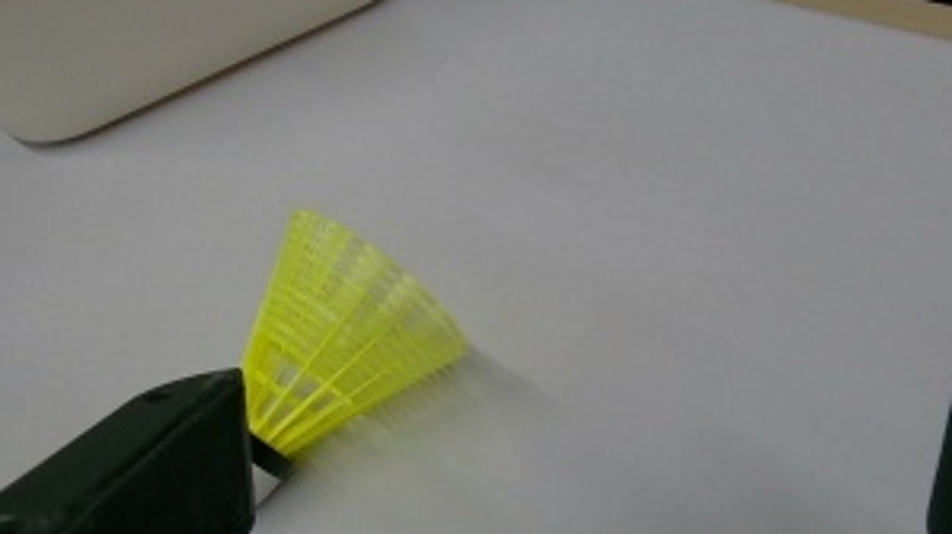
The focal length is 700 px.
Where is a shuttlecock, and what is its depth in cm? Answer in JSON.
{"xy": [340, 337], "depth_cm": 18.2}
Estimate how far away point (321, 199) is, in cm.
29.1
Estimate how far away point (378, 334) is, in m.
0.184
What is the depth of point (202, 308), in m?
0.253
